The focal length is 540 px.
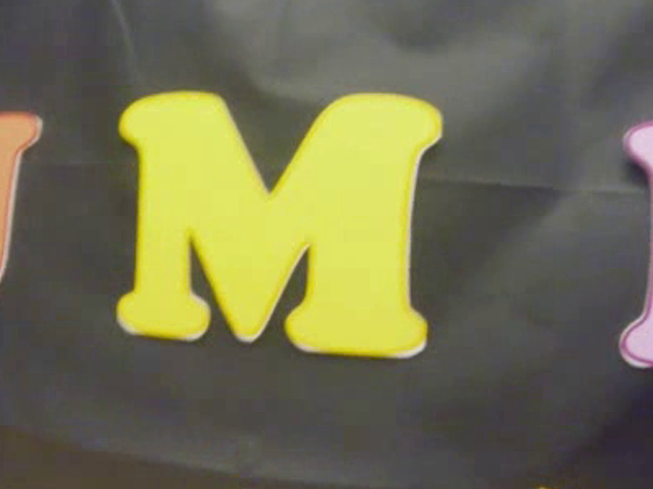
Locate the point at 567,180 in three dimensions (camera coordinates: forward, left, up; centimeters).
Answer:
(50.0, -24.8, 7.9)

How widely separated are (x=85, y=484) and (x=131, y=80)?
0.585 m

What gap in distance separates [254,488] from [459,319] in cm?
32.9

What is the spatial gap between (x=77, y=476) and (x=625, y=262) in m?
0.746

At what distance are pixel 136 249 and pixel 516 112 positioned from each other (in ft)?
1.458

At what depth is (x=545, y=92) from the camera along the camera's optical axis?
0.506 meters

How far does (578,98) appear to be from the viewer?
49.9 centimetres

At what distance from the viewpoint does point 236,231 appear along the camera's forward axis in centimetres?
54.6

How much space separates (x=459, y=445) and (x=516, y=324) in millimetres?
167

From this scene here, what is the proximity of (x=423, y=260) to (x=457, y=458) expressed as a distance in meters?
0.256

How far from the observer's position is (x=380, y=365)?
53.3 cm

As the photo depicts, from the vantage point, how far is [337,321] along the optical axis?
53.6 cm

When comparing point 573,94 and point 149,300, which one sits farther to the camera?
point 149,300

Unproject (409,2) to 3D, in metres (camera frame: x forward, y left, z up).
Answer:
(0.529, -0.084, 0.312)

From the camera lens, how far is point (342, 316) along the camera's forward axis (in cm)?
53.5

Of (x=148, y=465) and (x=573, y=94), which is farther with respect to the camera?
(x=148, y=465)

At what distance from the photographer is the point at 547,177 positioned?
50.5cm

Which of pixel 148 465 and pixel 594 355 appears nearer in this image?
pixel 594 355

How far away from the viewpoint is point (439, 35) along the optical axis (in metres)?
0.525

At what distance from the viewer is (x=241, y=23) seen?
548 millimetres

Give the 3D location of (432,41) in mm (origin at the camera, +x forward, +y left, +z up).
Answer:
(526, -109, 254)
